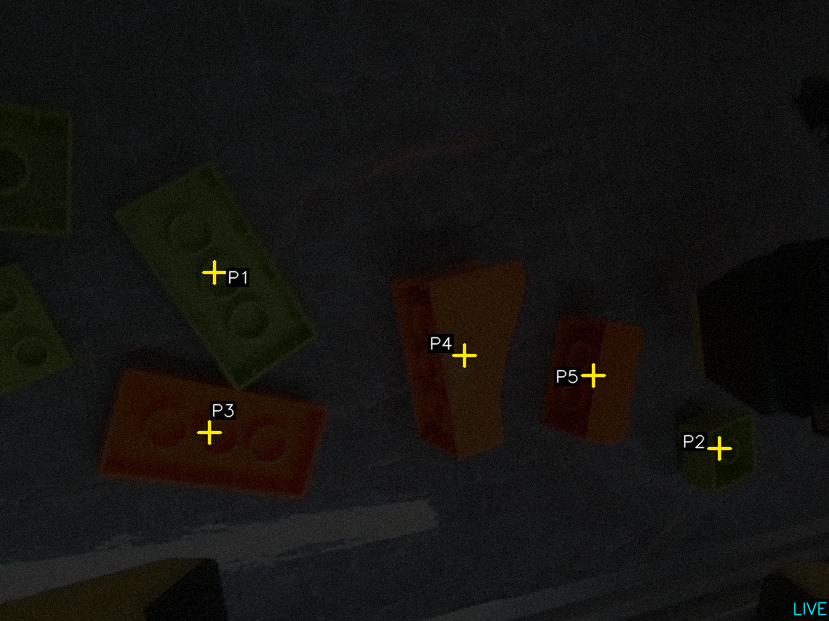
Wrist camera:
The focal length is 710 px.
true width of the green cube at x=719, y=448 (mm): 39
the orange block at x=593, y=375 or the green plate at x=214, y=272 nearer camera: green plate
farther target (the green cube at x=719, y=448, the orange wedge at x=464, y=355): green cube
